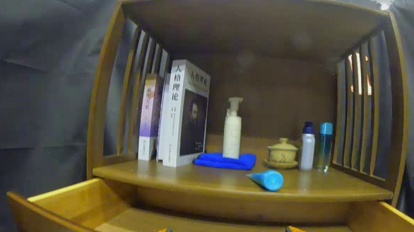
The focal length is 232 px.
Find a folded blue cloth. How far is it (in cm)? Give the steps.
Location: (225, 161)
Edges: (194, 160), (256, 162)
Apparent span = √((256 - 194)² + (162 - 160)²) = 62 px
True span ≈ 15.0 cm
Depth = focal length × true span / apparent span = 232 × 15.0 / 62 = 56.1 cm
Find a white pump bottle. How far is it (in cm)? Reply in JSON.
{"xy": [232, 128], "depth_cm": 59.6}
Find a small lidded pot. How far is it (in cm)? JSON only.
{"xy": [283, 153], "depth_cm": 56.2}
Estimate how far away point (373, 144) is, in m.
0.414
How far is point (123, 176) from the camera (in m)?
0.365
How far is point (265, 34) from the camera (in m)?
0.529
